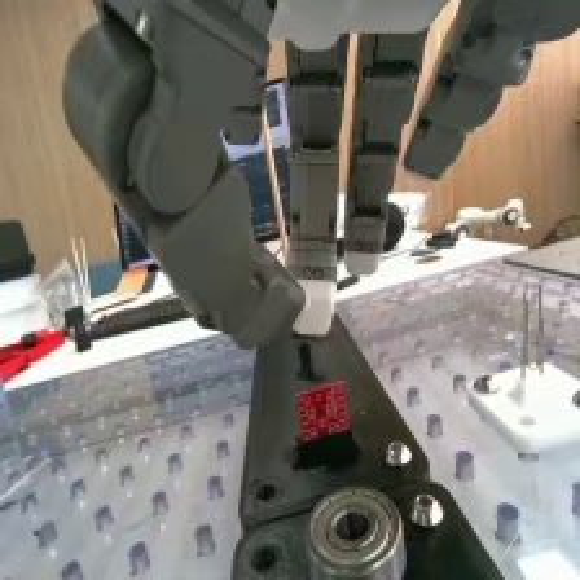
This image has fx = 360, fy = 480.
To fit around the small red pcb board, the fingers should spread 2.0 centimeters.
